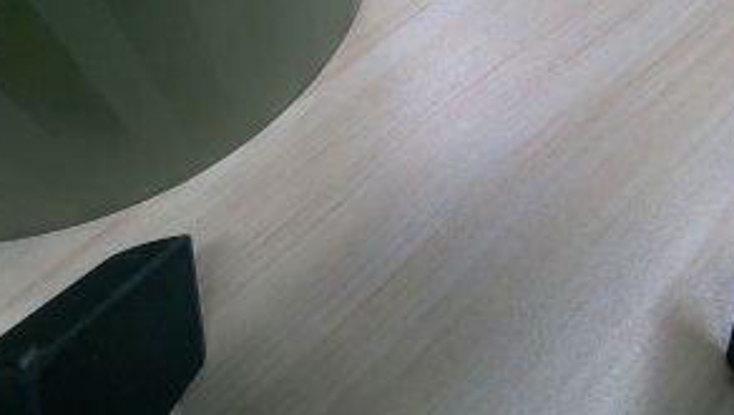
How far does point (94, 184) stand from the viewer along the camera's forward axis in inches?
4.09

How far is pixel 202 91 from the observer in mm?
101

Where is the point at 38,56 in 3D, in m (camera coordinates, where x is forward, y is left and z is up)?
(0.078, 0.044, 0.020)

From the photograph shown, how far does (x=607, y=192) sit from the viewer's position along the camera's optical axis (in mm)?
108

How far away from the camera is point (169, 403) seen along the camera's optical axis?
77mm

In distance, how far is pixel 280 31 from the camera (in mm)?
107

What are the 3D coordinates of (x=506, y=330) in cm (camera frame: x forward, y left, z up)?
(9.7, -2.5, -2.2)

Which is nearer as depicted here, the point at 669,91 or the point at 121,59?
the point at 121,59

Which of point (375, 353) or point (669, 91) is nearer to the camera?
point (375, 353)

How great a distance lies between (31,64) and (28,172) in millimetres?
24

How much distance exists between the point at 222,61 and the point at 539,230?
2.64 inches

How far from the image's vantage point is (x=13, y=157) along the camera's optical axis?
91mm

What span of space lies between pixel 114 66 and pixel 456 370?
0.241ft

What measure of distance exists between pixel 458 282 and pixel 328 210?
3.0 centimetres

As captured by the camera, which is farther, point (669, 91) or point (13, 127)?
point (669, 91)

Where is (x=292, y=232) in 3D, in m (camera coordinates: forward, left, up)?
(0.110, 0.014, -0.005)

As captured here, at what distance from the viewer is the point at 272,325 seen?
0.101 m

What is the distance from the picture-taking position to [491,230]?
4.19 inches

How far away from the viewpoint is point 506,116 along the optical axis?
11.9 cm

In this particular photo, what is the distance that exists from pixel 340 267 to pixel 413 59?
0.054 meters

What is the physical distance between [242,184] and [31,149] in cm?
3.7
